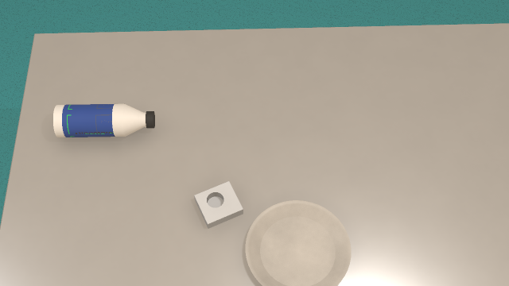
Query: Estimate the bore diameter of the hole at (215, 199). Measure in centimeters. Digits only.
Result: 3
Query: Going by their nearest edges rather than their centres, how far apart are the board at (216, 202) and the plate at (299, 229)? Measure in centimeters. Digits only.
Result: 3
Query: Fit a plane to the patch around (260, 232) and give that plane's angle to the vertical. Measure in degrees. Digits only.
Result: 61
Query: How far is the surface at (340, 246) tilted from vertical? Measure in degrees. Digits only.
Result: 60
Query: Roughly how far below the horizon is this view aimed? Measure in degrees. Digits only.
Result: 59
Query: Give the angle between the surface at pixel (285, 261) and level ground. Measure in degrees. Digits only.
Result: 0
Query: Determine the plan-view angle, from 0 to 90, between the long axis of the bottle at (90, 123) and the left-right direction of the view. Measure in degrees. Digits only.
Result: 2
